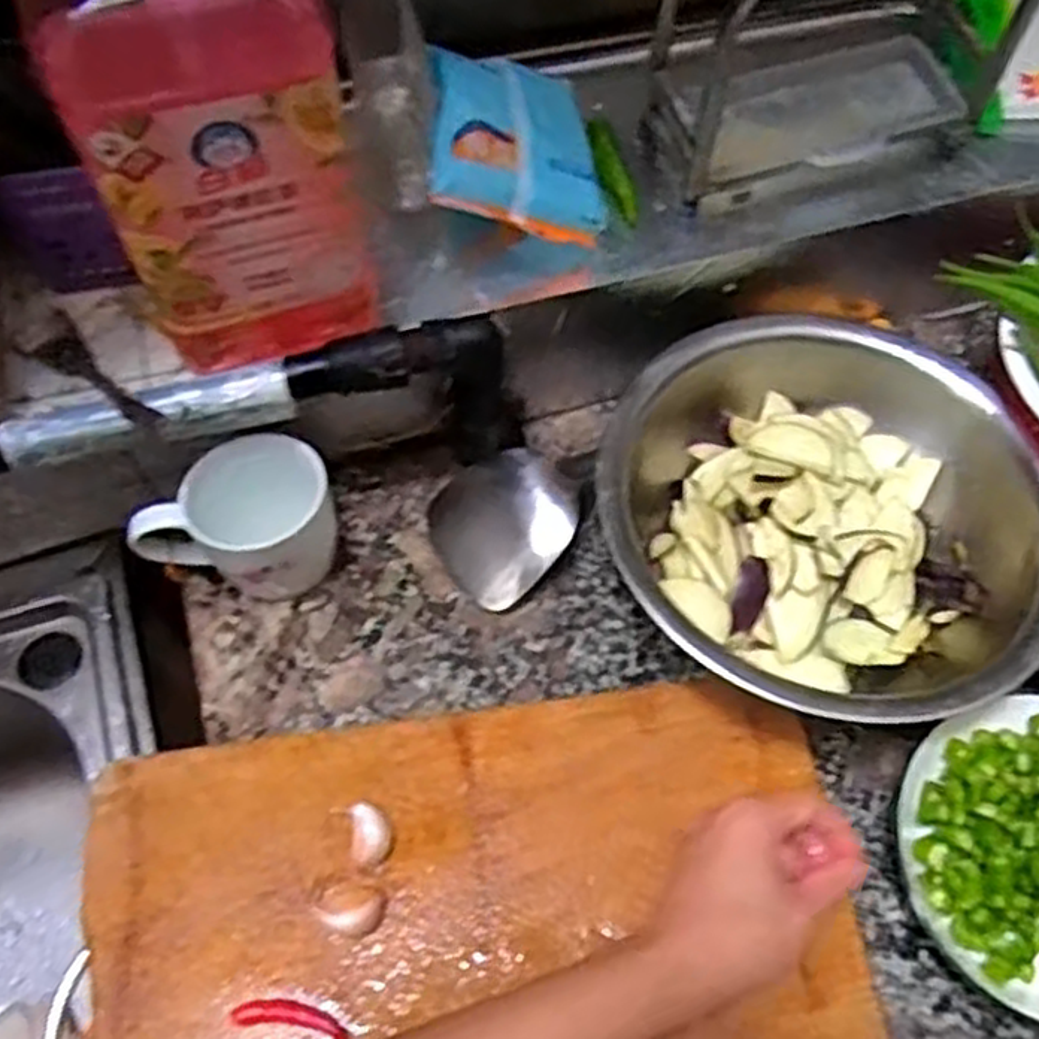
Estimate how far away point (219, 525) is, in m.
0.549
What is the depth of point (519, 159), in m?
0.575
